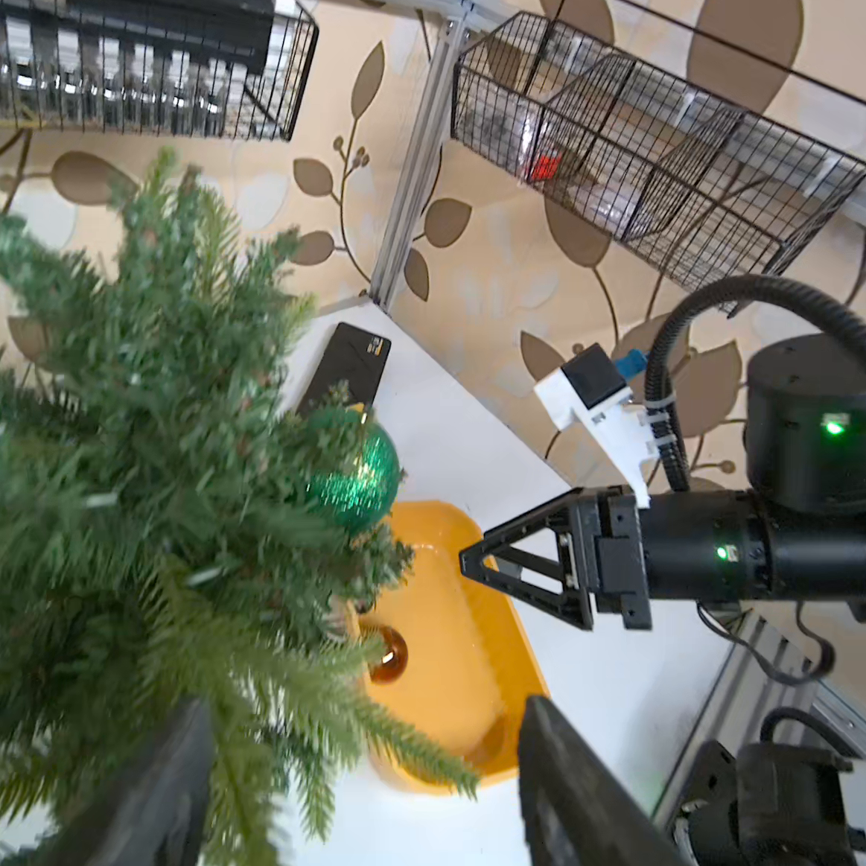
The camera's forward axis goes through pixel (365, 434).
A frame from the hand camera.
Estimate the glittery green bauble's position minus the fingertip point, component-wise along the camera axes x right, y down, z forward, in millimetres.
(-3, -29, 110)

